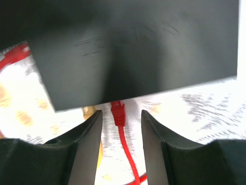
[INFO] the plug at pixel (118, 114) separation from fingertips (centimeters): 1.8
